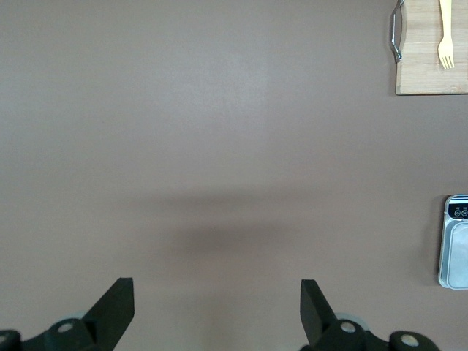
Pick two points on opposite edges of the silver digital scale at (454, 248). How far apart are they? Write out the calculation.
Real size ≈ 19.6 cm
Opposite edges: (453, 195), (453, 289)
Apparent size = 289 - 195 = 94 px
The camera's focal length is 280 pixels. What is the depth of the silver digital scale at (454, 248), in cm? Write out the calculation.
Depth = focal length · real size / apparent size = 280 · 19.6 / 94 = 58.4 cm
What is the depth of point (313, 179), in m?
0.574
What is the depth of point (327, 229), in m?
0.592
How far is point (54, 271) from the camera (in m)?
0.595
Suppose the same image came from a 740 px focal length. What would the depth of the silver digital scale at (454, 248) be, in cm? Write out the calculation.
Depth = focal length · real size / apparent size = 740 · 19.6 / 94 = 154.3 cm
